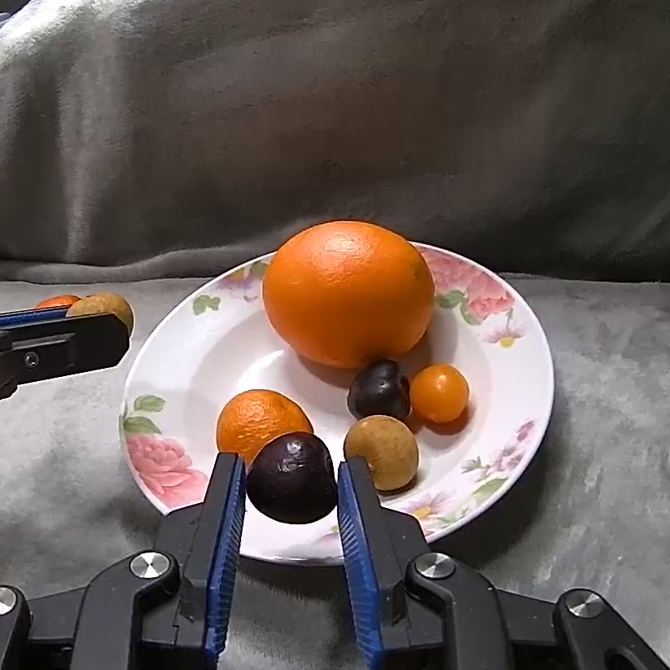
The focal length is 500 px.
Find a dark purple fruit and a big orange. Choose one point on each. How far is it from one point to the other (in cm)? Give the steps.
Dark purple fruit: pixel (289, 481), depth ≈ 11.4 cm
Big orange: pixel (348, 290), depth ≈ 19.3 cm
Gap across the image ≈ 5.8 cm
Depth gap = 19.3 - 11.4 = 7.9 cm
Distance = √(gap across the image² + depth gap²) = √(5.8² + 7.9²) = 9.8 cm
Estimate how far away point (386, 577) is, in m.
0.073
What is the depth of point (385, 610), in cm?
6.8
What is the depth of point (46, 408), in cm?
25.8
